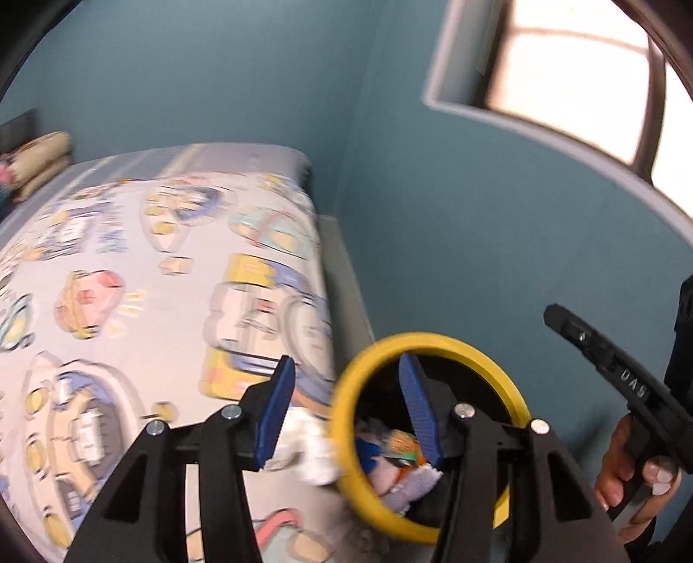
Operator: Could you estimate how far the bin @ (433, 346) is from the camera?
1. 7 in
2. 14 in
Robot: 2.
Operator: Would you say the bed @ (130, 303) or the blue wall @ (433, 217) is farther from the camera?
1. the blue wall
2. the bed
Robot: 1.
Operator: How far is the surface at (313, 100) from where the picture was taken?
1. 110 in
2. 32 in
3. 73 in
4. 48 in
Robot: 4.
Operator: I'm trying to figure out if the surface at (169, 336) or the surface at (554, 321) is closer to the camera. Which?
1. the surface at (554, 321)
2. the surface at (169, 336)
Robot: 1.
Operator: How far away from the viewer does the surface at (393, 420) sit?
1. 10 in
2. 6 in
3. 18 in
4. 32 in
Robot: 3.
